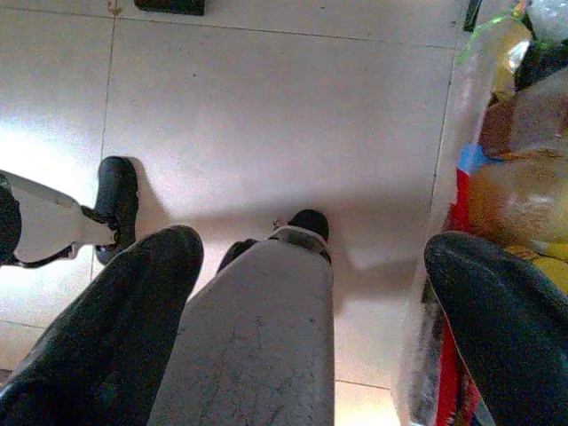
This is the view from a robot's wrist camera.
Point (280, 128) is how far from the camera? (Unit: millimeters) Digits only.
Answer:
587
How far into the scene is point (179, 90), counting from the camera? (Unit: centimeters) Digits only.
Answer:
59.7
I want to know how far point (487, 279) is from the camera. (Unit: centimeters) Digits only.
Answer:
7.7
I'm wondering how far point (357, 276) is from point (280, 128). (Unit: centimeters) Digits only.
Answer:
27.5
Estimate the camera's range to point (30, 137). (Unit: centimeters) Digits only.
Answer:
63.3
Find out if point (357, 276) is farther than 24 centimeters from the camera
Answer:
Yes
